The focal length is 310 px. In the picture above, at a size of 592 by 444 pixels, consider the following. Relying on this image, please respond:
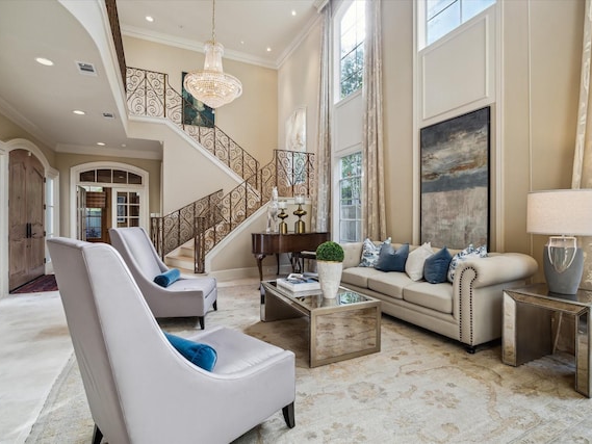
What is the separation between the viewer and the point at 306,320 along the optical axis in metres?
3.51

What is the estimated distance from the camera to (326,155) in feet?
20.6

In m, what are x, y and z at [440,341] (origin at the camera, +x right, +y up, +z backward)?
(1.35, -1.12, -2.88)

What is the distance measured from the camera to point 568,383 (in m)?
2.10

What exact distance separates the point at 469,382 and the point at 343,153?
4.50 metres

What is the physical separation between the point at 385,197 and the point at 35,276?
21.9 feet

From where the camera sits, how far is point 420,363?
95.5 inches

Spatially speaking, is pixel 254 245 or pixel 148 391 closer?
pixel 148 391

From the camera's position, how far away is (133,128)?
6.55m

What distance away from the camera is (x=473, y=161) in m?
3.56

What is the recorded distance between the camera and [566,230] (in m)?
2.19

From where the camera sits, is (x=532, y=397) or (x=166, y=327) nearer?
(x=532, y=397)

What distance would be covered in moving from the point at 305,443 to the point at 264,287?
188 centimetres

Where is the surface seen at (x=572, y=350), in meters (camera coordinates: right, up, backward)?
(2.37, -1.10, -2.62)

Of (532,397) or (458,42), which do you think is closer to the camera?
(532,397)

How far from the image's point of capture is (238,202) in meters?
7.21

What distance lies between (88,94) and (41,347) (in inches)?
127

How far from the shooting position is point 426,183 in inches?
164

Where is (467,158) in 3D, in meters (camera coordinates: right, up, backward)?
(2.03, 0.75, -3.63)

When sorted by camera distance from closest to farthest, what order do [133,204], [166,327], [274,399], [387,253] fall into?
[274,399] < [166,327] < [387,253] < [133,204]

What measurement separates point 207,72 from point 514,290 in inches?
201

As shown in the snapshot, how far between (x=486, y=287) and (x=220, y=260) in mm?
4670

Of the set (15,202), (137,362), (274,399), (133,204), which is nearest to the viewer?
(137,362)
